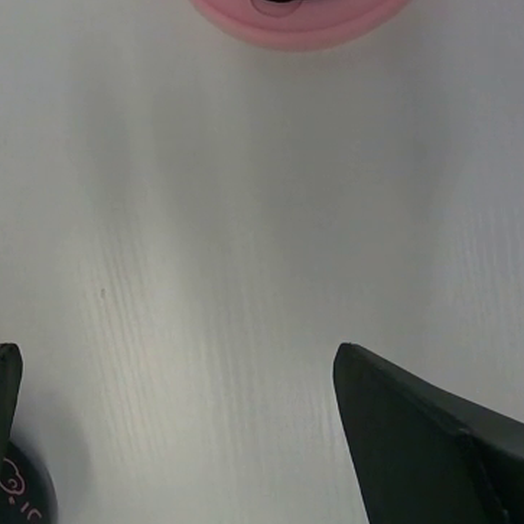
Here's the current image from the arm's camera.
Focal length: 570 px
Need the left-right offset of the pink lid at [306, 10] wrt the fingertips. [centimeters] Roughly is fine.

Right 5 cm

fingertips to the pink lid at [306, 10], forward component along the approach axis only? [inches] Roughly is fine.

Approx. 6 in

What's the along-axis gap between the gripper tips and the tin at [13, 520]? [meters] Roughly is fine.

Approx. 0.01 m

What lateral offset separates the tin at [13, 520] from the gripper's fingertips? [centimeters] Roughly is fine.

Left 8 cm

